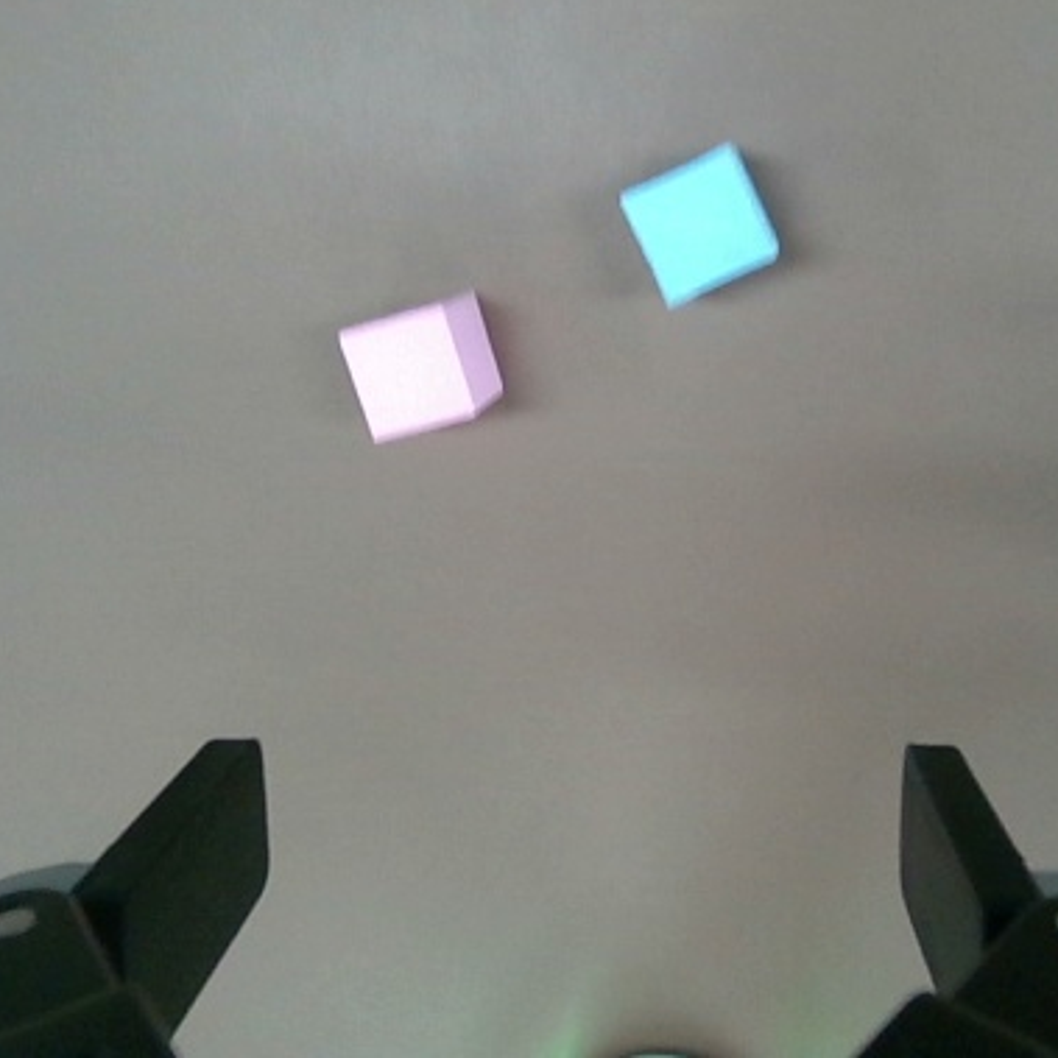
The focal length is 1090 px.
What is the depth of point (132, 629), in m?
0.699
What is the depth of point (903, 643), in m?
0.632
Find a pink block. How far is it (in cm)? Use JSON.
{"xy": [422, 367], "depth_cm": 57.2}
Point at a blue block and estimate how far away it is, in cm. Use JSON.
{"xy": [702, 221], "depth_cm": 53.6}
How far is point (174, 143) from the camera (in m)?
0.629
